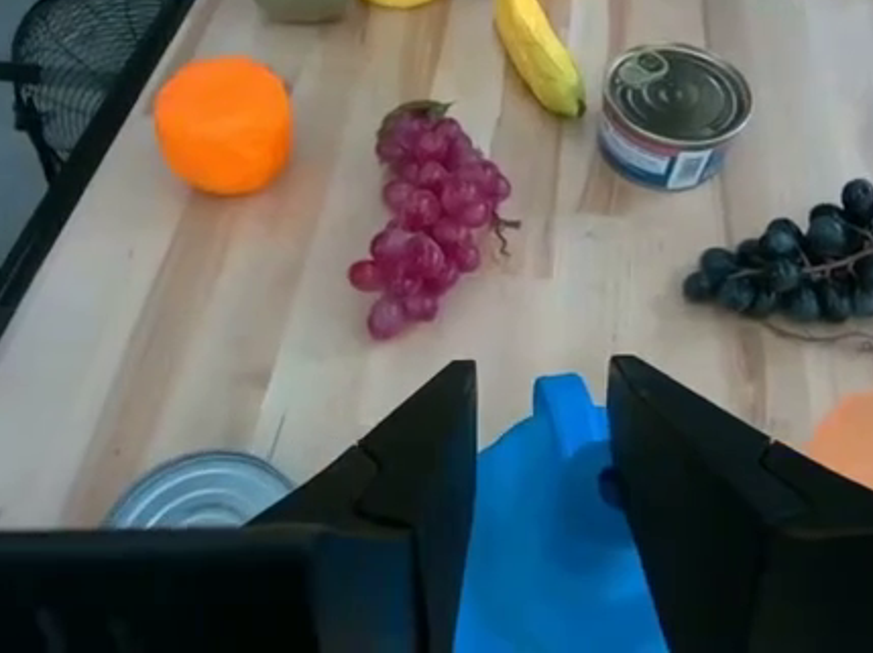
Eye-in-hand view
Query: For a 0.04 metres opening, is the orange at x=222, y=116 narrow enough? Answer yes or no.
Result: No
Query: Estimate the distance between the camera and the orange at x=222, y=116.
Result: Around 0.344 metres
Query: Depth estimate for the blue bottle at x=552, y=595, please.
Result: Around 0.113 metres
